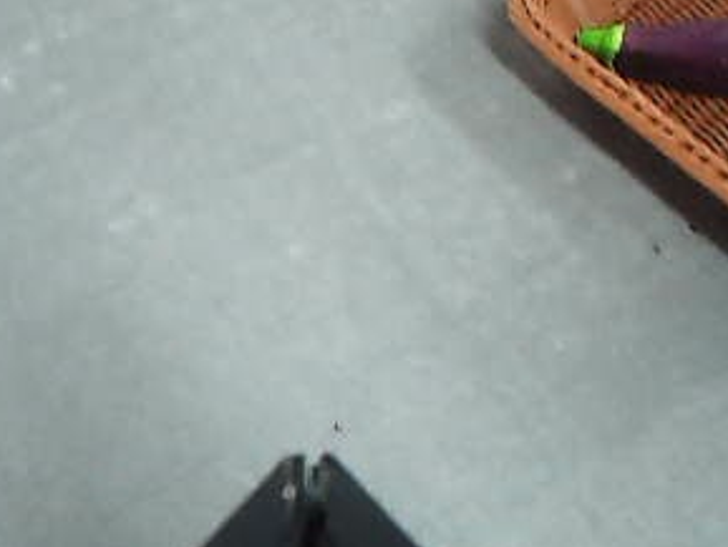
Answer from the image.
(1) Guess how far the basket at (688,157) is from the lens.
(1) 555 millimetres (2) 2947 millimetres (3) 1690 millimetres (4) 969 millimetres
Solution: 1
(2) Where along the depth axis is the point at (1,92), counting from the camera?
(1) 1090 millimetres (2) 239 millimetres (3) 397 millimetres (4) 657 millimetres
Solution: 4
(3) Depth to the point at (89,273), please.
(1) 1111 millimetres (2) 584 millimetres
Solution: 2
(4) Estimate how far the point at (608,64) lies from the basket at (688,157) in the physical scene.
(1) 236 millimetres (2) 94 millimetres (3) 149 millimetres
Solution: 2
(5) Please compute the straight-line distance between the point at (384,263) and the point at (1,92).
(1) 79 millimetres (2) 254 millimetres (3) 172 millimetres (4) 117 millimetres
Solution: 2
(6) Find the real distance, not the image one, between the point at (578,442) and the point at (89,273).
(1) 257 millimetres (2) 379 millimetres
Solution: 1
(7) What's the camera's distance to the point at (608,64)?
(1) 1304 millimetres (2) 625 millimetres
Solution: 2
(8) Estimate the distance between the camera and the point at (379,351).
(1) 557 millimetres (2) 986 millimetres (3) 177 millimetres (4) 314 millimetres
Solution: 1
